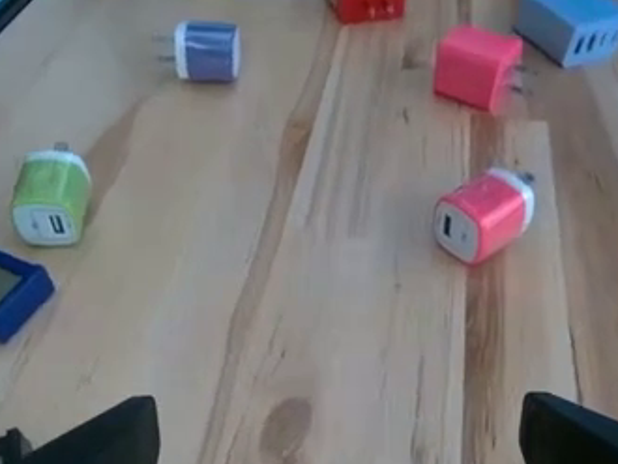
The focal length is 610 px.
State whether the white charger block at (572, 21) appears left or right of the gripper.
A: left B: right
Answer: B
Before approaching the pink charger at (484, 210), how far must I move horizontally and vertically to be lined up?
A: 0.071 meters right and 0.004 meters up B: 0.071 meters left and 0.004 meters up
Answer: A
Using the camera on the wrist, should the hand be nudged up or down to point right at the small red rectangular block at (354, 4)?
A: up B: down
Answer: A
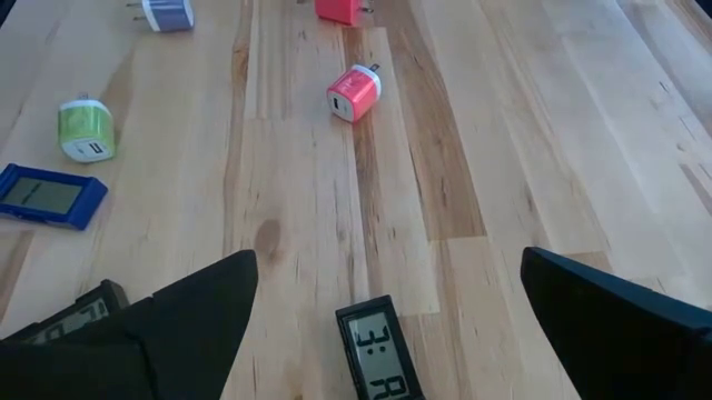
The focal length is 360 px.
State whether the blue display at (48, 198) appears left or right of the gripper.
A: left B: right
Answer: A
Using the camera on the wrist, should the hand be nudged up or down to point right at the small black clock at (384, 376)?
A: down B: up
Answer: A
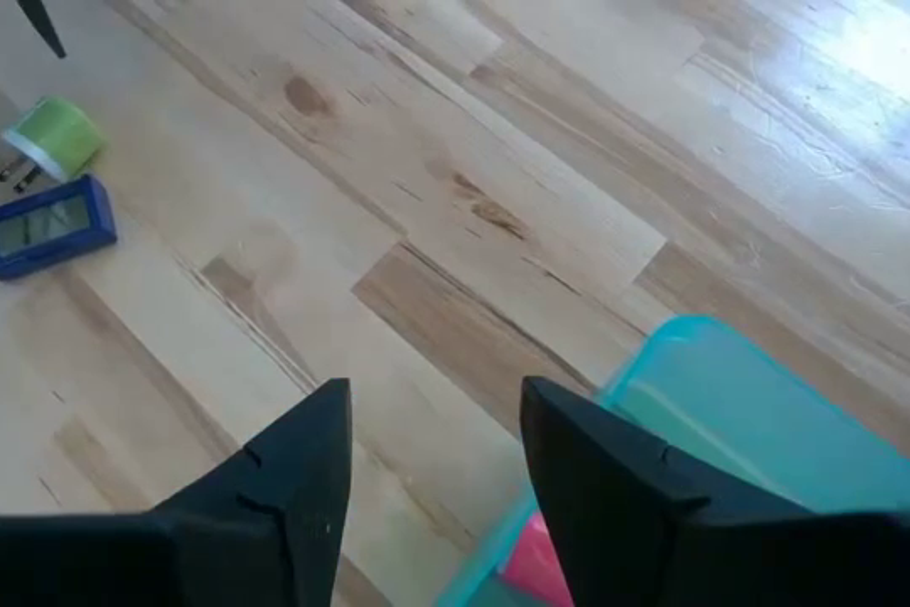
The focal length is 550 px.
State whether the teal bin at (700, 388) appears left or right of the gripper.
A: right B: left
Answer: A
